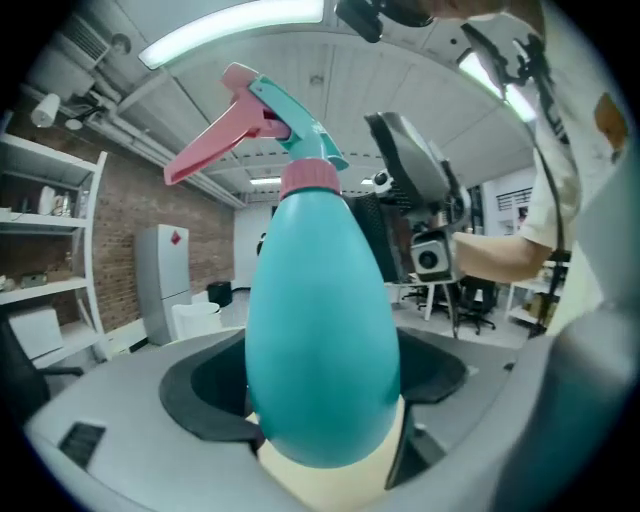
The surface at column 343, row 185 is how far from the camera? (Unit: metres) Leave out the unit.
3.86
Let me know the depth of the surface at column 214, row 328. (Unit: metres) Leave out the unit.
0.43
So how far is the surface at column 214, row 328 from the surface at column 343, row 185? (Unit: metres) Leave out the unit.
4.19
